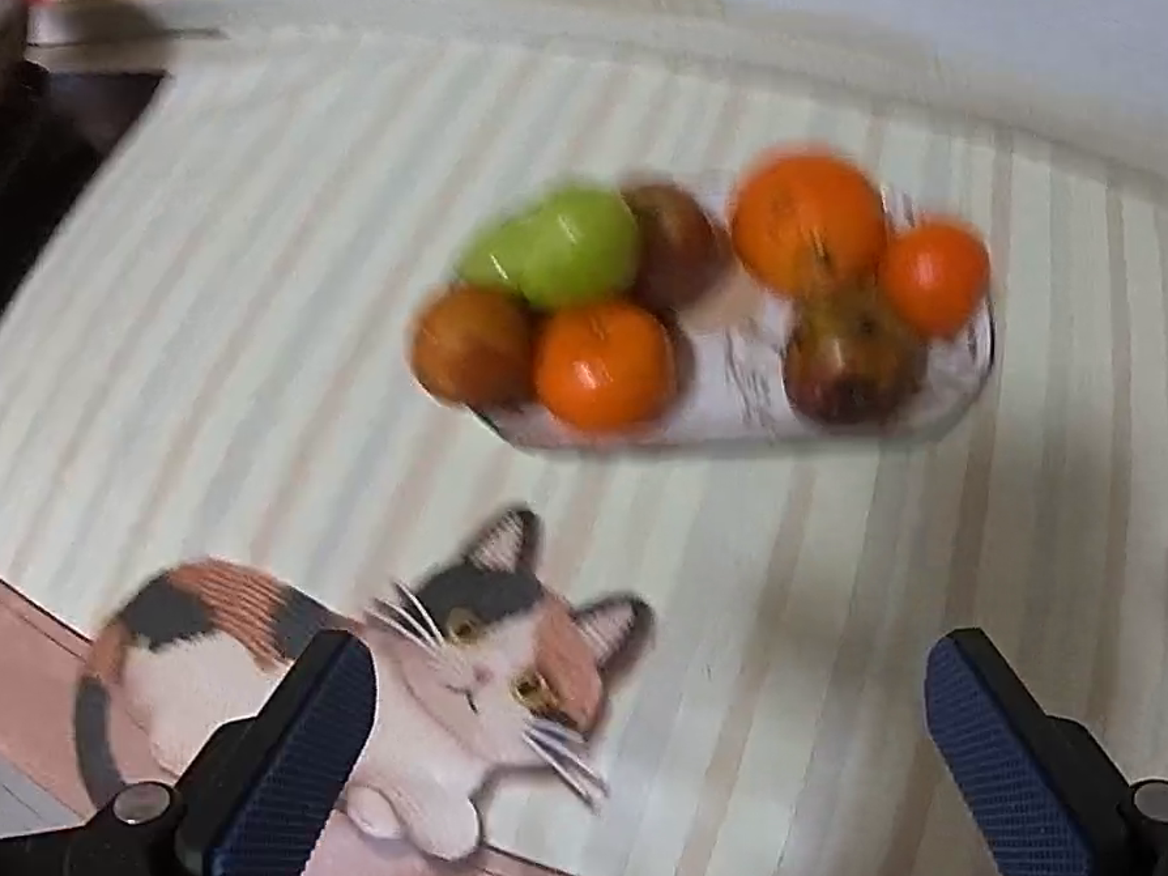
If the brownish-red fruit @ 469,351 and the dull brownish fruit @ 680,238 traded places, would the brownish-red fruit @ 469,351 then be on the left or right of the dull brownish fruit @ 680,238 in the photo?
Right.
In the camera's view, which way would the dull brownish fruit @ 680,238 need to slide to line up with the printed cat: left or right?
Left.
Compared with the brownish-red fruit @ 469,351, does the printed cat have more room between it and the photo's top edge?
Yes.
